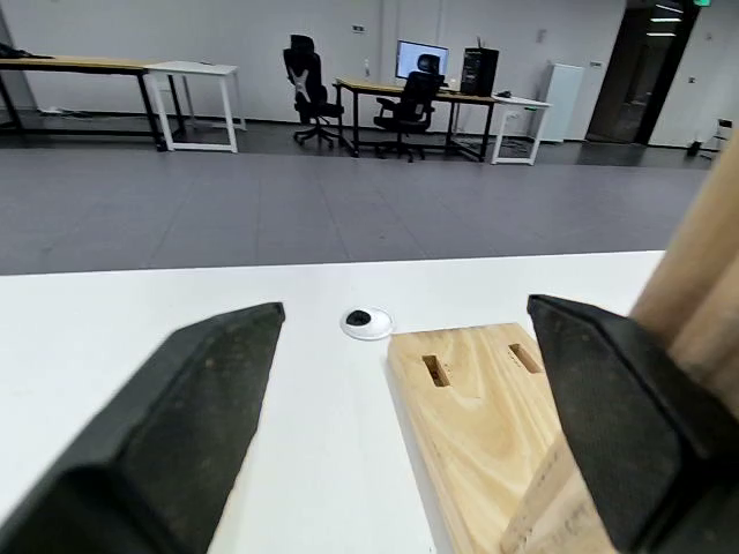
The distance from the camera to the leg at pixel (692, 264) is 70 millimeters.
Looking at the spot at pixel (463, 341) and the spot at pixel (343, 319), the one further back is the spot at pixel (343, 319).
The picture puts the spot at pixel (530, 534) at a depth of 143 millimeters.
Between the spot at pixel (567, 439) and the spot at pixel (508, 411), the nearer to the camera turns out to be the spot at pixel (567, 439).
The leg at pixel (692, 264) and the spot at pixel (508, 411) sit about 195 millimeters from each other.
